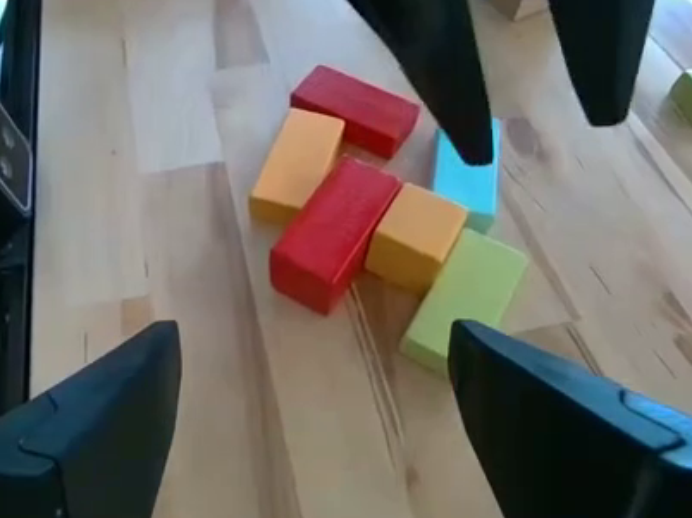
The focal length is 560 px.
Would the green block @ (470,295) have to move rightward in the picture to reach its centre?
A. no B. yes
A
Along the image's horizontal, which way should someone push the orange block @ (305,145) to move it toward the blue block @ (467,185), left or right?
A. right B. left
A
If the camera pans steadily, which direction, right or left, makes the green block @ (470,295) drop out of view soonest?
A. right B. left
B
